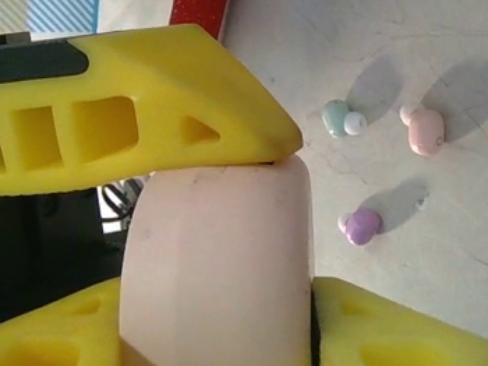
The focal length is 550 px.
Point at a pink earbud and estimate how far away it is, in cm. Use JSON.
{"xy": [424, 132], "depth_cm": 25.1}
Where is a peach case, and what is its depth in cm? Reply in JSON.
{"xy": [215, 284], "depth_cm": 7.4}
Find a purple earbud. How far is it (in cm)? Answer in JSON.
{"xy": [360, 224], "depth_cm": 29.3}
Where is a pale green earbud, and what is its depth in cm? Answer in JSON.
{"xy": [336, 119], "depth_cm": 30.1}
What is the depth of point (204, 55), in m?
0.10
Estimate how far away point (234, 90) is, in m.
0.09
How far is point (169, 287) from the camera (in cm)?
7.5
